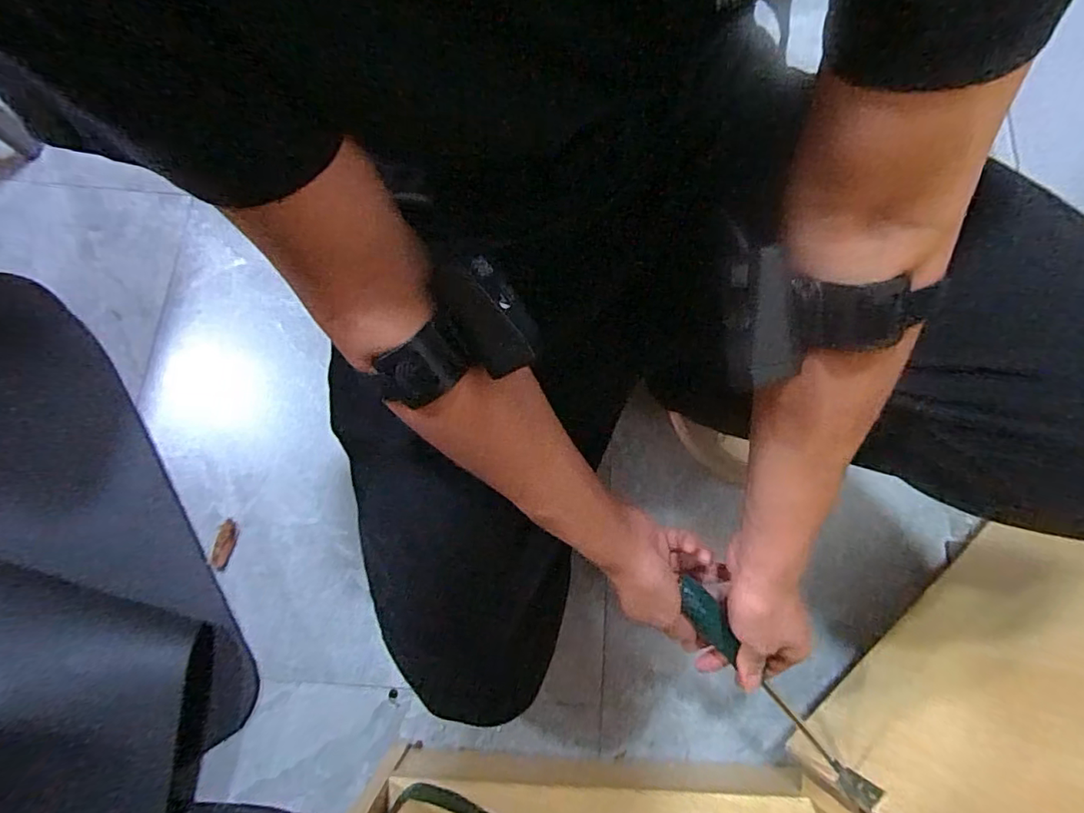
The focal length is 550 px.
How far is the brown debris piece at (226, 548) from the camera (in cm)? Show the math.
Endpoints: (232, 519), (216, 571)
Real size ≈ 6.2 cm
Size in the image = sqrt((232 - 216)^2 + (571 - 519)^2) = 54 px
Depth = focal length * real size / size in the image = 550 * 6.2 / 54 = 63.1 cm
